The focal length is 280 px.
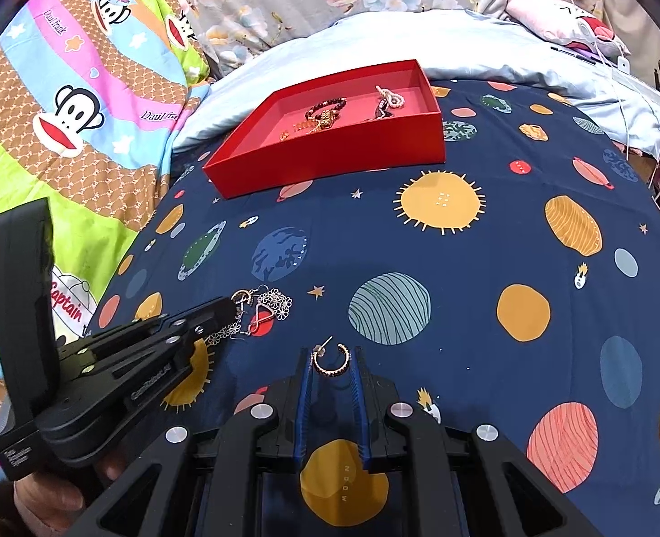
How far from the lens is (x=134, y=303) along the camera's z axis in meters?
0.261

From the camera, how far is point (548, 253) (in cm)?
14.3

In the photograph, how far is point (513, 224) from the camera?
165 millimetres

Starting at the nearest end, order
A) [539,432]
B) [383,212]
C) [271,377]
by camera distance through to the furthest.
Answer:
1. [539,432]
2. [271,377]
3. [383,212]

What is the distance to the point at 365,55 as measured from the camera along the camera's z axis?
453 millimetres

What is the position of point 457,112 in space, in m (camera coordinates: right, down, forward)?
(0.153, -0.192, 0.277)

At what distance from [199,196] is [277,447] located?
1.198 feet

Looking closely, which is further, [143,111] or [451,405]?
[143,111]

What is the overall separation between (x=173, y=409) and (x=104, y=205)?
46.0 centimetres

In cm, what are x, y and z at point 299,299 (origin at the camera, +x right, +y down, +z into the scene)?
(-2.1, 2.1, 18.8)

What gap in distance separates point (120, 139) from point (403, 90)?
622 millimetres

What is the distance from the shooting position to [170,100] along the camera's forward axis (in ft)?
1.929

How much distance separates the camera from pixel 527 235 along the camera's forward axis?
156 mm

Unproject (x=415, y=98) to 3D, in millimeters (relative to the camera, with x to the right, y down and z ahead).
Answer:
(117, -240, 328)

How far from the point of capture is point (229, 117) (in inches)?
17.90

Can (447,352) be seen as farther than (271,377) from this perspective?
No

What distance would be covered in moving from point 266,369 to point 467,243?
153mm

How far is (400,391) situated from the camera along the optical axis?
0.131 metres

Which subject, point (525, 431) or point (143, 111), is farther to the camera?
point (143, 111)

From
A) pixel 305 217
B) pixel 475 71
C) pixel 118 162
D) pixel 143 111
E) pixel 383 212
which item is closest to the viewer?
pixel 383 212

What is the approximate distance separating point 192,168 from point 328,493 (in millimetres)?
526

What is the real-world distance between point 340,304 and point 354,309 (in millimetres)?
10

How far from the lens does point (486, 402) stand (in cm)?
11.2
